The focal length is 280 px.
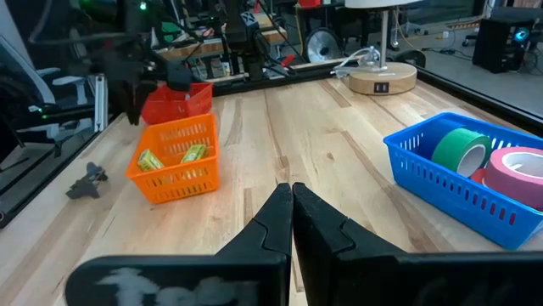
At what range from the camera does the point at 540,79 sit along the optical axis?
255.9 centimetres

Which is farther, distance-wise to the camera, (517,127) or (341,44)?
(341,44)

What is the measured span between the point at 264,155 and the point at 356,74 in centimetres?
32.8

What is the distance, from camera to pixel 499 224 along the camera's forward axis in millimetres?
229

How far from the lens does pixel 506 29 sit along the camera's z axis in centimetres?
269.2

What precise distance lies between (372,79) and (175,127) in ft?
1.32

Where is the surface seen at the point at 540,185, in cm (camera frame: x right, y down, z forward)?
(22.4, 2.7, 22.5)

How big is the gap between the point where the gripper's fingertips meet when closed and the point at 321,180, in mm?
252

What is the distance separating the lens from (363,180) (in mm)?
343

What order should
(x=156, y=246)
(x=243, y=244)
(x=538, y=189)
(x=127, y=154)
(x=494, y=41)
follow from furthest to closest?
(x=494, y=41) > (x=127, y=154) > (x=156, y=246) > (x=538, y=189) > (x=243, y=244)

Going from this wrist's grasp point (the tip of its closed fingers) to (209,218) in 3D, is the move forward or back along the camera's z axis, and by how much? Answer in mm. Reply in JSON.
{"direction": "forward", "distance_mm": 214}

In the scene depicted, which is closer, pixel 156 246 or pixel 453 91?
pixel 156 246

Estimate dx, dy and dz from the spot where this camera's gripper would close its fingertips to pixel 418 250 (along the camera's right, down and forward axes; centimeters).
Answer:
(12.4, 6.9, 13.8)

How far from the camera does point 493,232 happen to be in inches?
9.36

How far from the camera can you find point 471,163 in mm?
292

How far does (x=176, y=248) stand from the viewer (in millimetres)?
290

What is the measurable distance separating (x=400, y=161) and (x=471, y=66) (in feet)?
12.22

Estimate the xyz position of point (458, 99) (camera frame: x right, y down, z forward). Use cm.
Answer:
(34.7, -9.8, 50.3)

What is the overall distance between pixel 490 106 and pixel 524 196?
280 mm

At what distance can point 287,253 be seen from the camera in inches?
2.34

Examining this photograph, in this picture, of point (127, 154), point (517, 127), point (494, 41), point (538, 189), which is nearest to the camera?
point (538, 189)

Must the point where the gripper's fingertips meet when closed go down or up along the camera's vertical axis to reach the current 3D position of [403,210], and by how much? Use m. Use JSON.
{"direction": "down", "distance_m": 0.043}

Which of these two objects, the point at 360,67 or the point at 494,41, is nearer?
the point at 360,67

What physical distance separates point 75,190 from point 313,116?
407 mm

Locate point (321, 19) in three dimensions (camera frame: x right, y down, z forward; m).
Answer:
(0.624, -1.642, 3.365)

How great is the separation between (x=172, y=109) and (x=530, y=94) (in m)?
3.02

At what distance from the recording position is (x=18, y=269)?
0.30 meters
